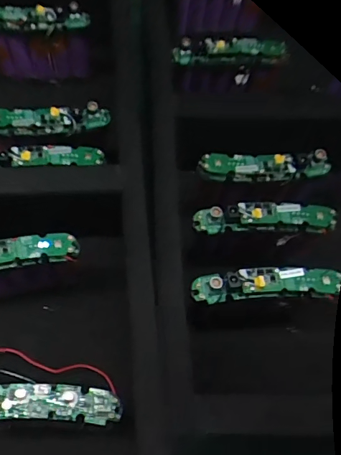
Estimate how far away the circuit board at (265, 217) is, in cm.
37.5
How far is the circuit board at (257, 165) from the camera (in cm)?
39.9
